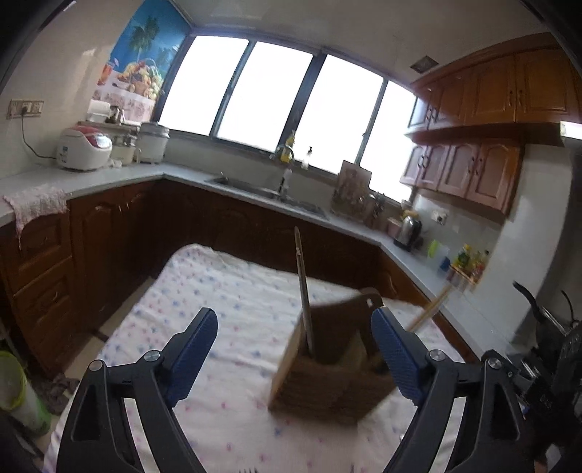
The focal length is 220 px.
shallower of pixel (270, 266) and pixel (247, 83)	Pixel (270, 266)
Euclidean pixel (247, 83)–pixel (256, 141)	2ft
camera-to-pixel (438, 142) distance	4ft
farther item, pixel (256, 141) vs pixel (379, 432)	Pixel (256, 141)
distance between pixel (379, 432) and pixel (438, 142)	6ft
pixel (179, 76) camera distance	5ft
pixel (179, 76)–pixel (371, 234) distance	7ft
